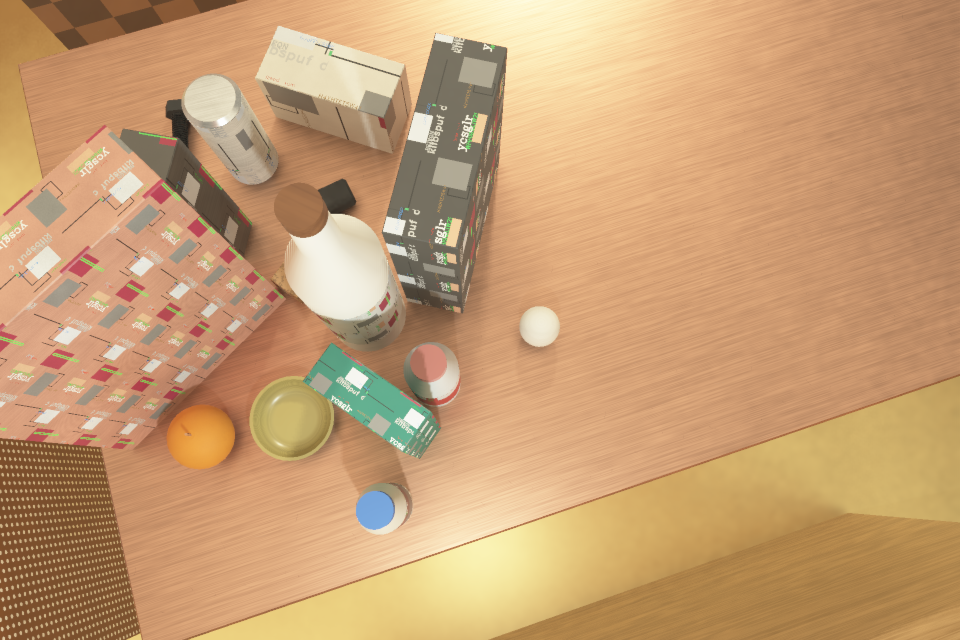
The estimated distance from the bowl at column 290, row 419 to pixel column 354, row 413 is 7.7 inches.
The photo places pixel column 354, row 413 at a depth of 21.5 inches.
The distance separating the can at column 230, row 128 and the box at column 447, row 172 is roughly 9.2 inches.
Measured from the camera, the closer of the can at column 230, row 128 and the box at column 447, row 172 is the box.
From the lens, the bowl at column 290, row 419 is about 28.2 inches away.
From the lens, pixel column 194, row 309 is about 23.8 inches away.
